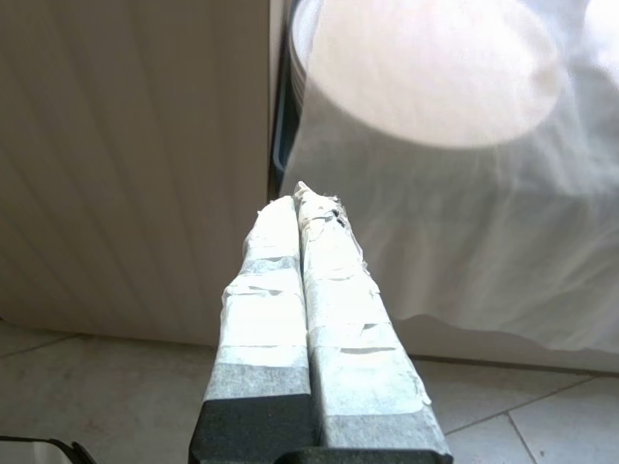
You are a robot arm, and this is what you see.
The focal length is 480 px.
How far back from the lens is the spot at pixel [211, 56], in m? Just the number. 0.257
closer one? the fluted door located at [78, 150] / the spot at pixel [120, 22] spot at pixel [120, 22]
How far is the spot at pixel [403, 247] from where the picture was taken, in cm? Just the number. 46.1
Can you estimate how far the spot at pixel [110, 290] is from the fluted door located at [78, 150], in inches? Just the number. 10.8
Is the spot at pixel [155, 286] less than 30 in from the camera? yes
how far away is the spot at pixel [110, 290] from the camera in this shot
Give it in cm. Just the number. 55.9
